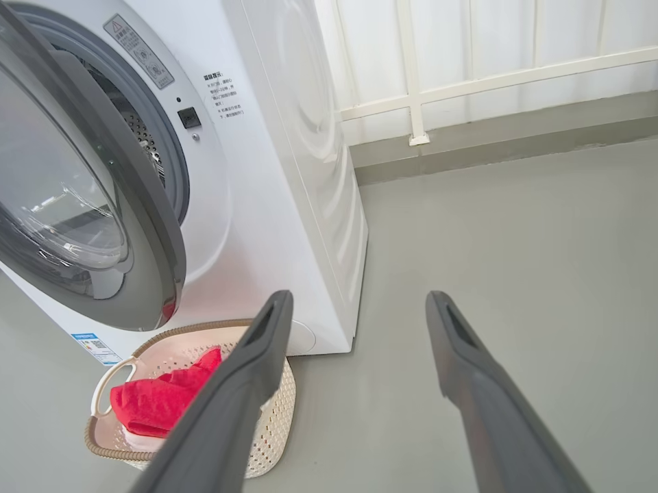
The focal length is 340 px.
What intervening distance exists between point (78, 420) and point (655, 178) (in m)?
1.41

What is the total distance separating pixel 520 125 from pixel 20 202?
1.29 meters

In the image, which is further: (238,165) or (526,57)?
(526,57)

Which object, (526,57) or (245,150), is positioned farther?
(526,57)

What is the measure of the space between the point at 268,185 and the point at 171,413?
13.33 inches

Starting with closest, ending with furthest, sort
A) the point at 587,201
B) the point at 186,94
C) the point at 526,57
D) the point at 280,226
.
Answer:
the point at 186,94, the point at 280,226, the point at 587,201, the point at 526,57

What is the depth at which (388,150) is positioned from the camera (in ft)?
3.90

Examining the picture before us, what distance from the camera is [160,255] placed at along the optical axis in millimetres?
366

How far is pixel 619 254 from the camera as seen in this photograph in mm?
615

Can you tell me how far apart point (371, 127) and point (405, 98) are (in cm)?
17.7

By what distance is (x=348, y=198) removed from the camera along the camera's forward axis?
0.73 metres

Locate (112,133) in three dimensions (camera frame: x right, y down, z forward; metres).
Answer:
(-0.180, -0.095, 0.287)

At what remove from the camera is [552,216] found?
0.77 m

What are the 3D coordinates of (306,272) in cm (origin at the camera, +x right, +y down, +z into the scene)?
(-3.3, 3.9, 49.8)

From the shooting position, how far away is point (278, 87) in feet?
1.38

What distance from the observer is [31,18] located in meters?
0.37

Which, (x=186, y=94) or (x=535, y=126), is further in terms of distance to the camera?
(x=535, y=126)

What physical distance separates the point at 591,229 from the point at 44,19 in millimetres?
959

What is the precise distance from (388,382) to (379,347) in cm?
7.4

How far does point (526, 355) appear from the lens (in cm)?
51.8

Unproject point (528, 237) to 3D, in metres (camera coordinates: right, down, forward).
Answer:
(0.447, -0.019, 0.733)

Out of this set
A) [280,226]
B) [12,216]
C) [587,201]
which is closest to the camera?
[280,226]

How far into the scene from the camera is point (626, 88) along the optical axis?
1.06 m
